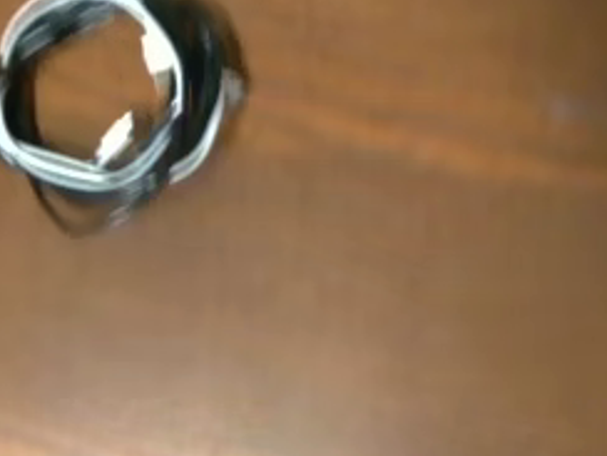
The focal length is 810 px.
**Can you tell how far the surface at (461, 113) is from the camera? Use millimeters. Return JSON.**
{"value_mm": 418}

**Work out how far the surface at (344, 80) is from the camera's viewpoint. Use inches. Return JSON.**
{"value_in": 16.8}

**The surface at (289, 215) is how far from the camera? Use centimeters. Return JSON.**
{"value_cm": 41.9}

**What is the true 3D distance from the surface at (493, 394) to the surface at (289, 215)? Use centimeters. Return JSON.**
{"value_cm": 13.3}

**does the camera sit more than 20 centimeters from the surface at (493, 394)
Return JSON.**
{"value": true}

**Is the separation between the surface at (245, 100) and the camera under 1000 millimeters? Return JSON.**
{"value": true}

